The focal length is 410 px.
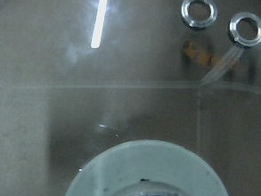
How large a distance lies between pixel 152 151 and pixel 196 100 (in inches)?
1.85

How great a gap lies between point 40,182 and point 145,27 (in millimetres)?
91

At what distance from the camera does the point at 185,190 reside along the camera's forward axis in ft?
0.513

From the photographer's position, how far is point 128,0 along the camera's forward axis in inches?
7.61

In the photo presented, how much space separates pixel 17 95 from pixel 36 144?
0.98 inches

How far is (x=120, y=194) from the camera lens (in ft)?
0.481

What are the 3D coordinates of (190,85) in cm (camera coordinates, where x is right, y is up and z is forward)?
(2.9, 0.6, 19.9)

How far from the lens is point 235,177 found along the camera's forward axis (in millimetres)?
205

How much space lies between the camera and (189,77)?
0.652 feet

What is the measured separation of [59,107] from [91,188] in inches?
2.10

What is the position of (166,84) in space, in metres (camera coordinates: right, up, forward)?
(0.017, 0.007, 0.198)

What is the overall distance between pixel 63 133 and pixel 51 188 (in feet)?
0.091

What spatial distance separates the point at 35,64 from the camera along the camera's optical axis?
0.195 meters

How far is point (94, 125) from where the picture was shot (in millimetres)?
199

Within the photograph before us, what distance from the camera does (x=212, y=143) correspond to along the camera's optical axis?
20.2cm

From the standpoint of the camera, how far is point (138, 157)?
16.2 centimetres

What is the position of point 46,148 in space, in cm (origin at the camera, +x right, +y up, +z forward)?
(-4.0, -2.4, 19.9)

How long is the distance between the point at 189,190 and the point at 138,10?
8.7 cm
